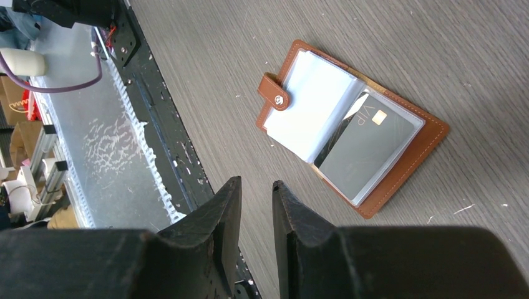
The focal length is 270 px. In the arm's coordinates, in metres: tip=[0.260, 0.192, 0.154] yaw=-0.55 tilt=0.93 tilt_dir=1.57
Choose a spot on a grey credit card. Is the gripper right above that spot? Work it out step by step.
Grey credit card: at (370, 140)
Going straight down, the gripper lands at: (337, 157)
Gap right in the picture: about 0.030 m
Gap up in the picture: about 0.018 m
Picture right, in the arm's axes = (cos(yaw), sin(yaw)) = (cos(-0.55), sin(-0.55)) = (0.853, -0.523)
Picture up, in the arm's axes = (-sin(yaw), cos(yaw)) = (0.523, 0.853)
Move = gap right * picture right + gap up * picture up = 0.030 * (0.853, -0.523) + 0.018 * (0.523, 0.853) = (0.035, 0.000) m
New position = tip + move = (0.260, 0.192) + (0.035, 0.000) = (0.295, 0.192) m
Distance to move = sqrt(0.035^2 + 0.000^2) = 0.035 m
Lined up (within 0.02 m)? 0.035 >= 0.02, so no
